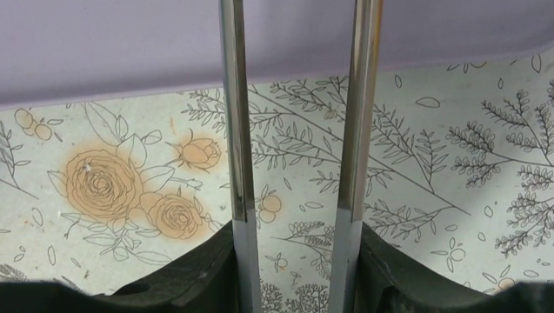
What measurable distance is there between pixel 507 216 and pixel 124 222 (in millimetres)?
205

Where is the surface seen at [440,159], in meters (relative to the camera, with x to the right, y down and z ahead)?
(0.081, 0.002, 0.183)

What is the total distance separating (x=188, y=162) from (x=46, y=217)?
0.287ft

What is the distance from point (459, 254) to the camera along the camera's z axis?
19.9 cm

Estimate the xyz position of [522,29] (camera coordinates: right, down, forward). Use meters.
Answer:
(0.106, -0.055, 0.158)

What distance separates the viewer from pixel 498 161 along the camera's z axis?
0.181 metres

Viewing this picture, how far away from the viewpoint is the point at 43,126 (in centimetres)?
19.2

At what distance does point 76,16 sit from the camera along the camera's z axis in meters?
0.171

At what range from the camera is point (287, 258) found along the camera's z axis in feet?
0.679

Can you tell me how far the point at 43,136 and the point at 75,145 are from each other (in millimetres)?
16

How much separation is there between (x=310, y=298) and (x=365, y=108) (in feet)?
0.493

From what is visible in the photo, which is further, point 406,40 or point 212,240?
point 406,40

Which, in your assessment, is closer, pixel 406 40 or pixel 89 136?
pixel 406 40

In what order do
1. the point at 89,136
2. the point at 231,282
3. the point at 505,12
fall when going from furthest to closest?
1. the point at 89,136
2. the point at 505,12
3. the point at 231,282

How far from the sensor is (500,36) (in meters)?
0.159

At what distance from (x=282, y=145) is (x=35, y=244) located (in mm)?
151

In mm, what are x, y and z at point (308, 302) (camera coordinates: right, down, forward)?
(18, 85, 216)

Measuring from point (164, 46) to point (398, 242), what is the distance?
0.500ft

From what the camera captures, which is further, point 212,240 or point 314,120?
point 314,120

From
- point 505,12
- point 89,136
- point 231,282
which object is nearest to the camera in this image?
point 231,282

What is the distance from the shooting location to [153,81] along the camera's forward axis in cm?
17.6

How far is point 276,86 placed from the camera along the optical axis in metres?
0.178

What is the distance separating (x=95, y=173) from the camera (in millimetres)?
198
